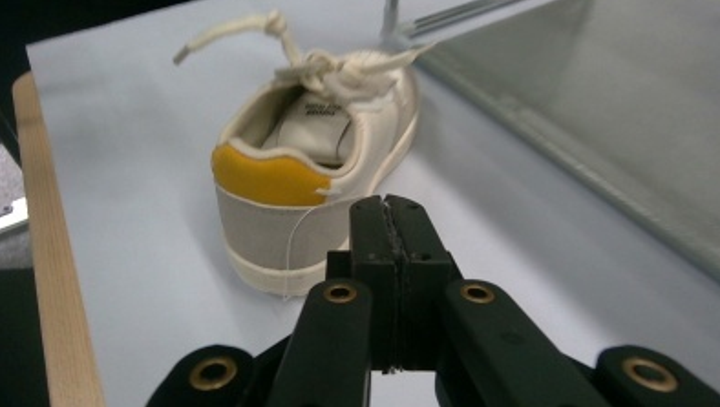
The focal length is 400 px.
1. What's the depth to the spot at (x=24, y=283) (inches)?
8.2 in.
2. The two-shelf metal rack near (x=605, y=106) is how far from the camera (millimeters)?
254 mm.
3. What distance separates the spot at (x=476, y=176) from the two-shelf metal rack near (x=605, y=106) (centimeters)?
10.7 cm.
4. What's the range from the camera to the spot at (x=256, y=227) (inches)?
6.0 in.
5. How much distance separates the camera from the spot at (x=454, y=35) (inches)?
12.5 in.
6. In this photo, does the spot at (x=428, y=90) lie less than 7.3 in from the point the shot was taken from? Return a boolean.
False
